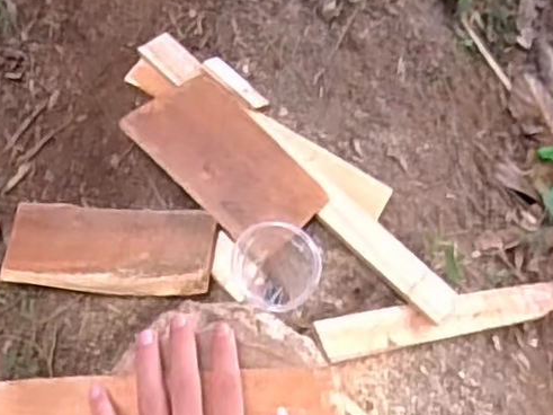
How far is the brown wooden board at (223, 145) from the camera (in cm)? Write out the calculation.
Endpoints: (165, 91), (305, 225)
True span ≈ 18.2 cm
Span in pixels = sqrt((305 - 165)^2 + (225 - 91)^2) = 194 px
Focal length ≈ 750 px
Distance from the camera = focal length * true span / span in pixels = 750 * 18.2 / 194 = 70.4 cm
